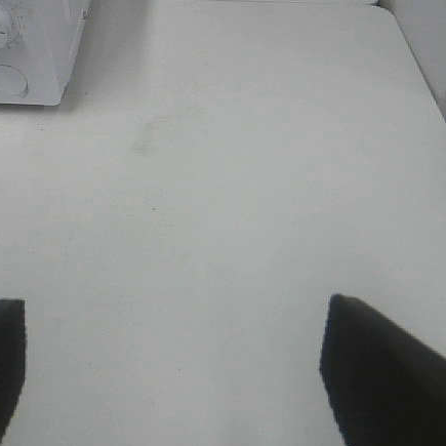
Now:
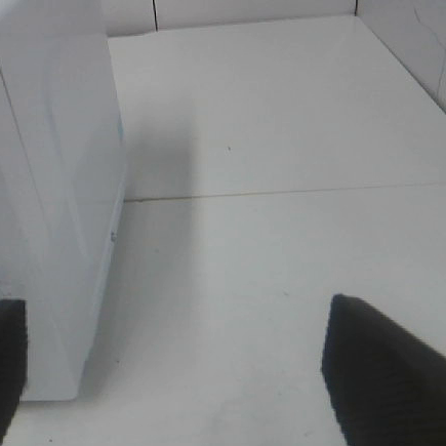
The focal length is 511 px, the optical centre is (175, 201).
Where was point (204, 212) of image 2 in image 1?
[156, 9]
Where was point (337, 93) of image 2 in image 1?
out of view
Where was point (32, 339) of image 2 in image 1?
[33, 55]
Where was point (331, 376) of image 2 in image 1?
on the gripper
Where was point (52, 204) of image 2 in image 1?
out of view
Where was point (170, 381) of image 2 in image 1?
[121, 107]
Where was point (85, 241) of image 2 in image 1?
[66, 4]
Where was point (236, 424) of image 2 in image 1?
[161, 129]
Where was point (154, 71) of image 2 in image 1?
out of view
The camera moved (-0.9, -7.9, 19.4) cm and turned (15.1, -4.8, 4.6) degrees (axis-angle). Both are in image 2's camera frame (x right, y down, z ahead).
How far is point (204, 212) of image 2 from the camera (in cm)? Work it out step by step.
Match in image 1: (156, 9)
Lens distortion: small
Corrected for the turn = (156, 9) rotated by (-15.1, 4.8, -4.6) degrees = (190, 152)
Shift in y = 152 - 212 = -60 px
Pixels from centre = 152 - 201 = -49 px
Depth = (focal length * move down - pixels from centre * move ahead) / shift = (511 * (-7.9) - (-49) * 19.4) / (-60) = (-4036.9 - (-950.6)) / (-60) = -3086.3 / (-60) = 51.4 cm
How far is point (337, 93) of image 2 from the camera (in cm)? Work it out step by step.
Match in image 1: out of view, so can't triangulate
Depth by eye: about 71.0 cm
